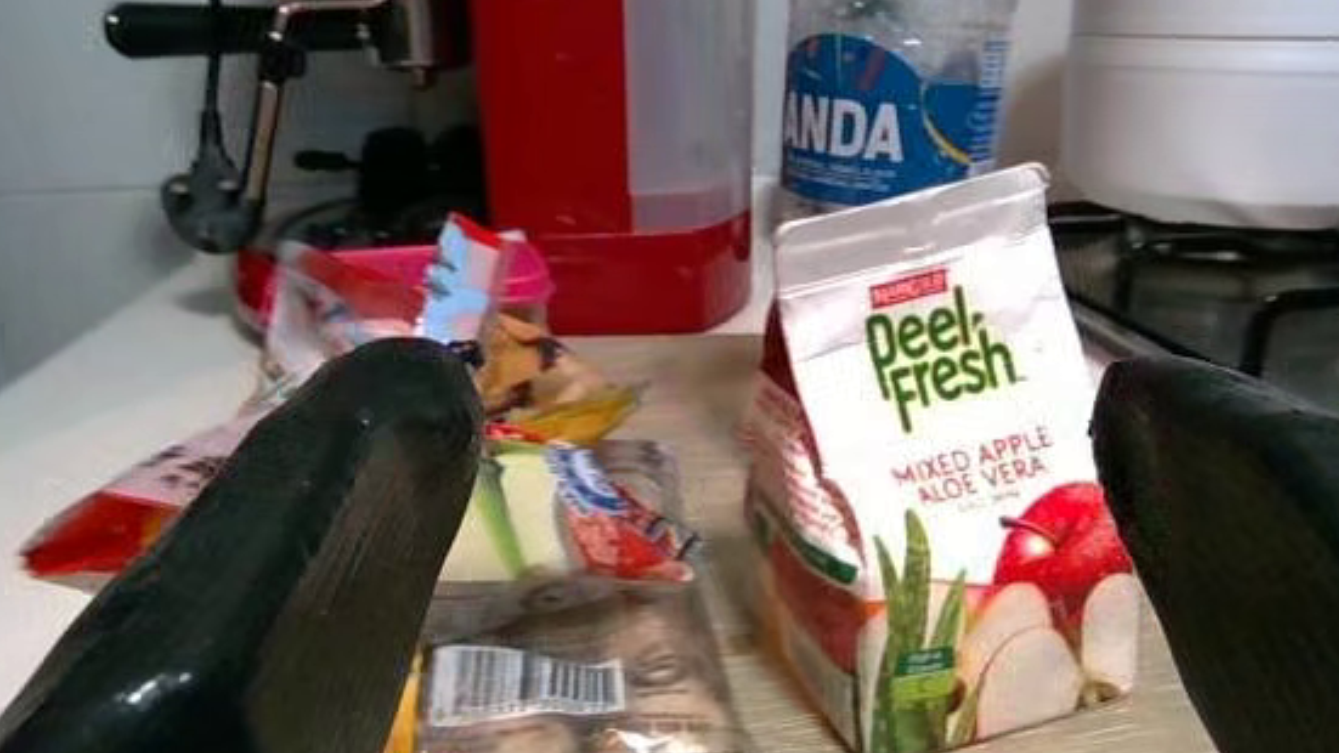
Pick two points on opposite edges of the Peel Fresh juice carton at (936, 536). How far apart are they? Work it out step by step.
Actual span ≈ 10.9 cm
Opposite edges: (866, 207), (980, 739)
Span in the image = √((980 - 866)² + (739 - 207)²) = 544 px
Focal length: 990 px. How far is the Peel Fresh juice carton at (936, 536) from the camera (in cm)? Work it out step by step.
Depth = focal length × actual span / span in the image = 990 × 10.9 / 544 = 19.8 cm
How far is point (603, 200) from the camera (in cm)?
44.4
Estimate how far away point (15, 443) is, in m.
0.35
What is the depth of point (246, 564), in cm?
6.0
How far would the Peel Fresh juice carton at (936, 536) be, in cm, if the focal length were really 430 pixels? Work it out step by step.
Depth = focal length × actual span / span in the image = 430 × 10.9 / 544 = 8.6 cm
